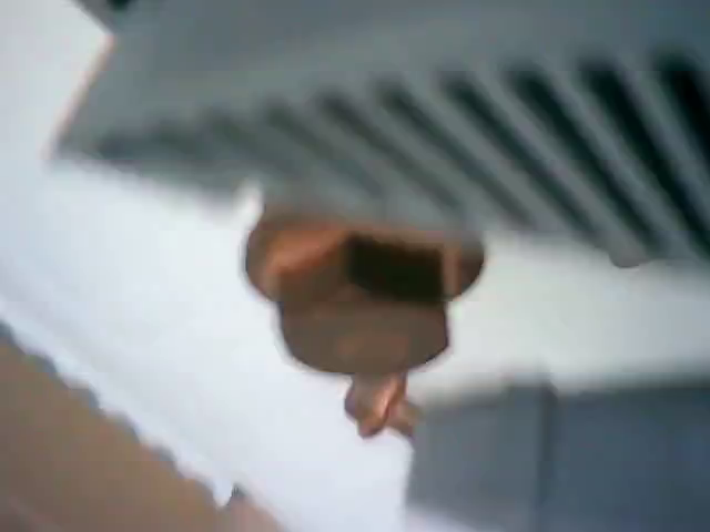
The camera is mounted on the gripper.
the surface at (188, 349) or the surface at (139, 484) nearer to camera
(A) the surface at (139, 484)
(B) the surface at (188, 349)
A

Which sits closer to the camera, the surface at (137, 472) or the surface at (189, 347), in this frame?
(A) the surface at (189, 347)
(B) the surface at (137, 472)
B

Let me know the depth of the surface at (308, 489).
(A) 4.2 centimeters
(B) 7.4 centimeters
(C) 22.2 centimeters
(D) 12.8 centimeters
C

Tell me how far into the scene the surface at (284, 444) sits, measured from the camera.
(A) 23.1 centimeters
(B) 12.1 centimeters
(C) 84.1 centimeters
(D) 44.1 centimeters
A

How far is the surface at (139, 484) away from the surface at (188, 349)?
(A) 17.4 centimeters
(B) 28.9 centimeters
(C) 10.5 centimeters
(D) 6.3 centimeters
D

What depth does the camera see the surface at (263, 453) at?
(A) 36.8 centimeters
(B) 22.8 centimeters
B

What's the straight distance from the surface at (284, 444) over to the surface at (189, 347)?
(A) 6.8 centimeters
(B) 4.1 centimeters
A

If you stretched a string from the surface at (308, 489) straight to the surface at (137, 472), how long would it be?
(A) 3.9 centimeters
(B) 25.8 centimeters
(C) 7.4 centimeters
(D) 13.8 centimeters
C

